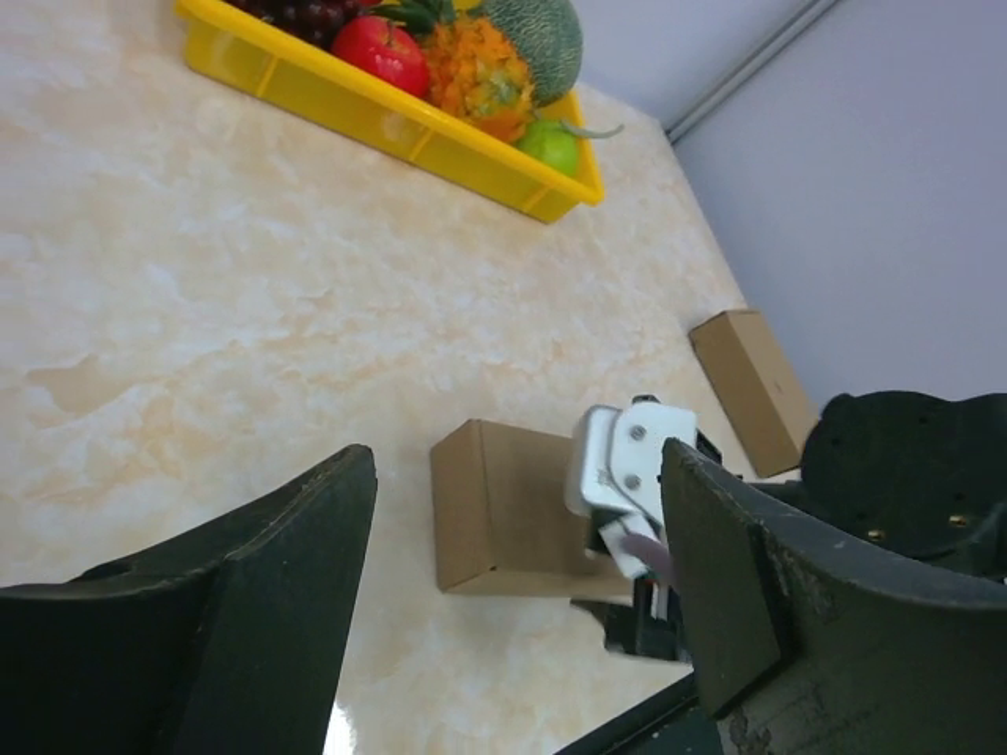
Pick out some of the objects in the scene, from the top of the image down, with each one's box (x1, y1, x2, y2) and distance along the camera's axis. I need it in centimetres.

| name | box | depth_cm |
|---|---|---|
| yellow plastic basket | [176, 0, 604, 223] | 40.1 |
| green melon | [478, 0, 582, 107] | 56.0 |
| orange pineapple | [373, 0, 533, 143] | 48.7 |
| red apple | [332, 16, 430, 98] | 45.3 |
| brown cardboard box | [431, 420, 629, 598] | 34.4 |

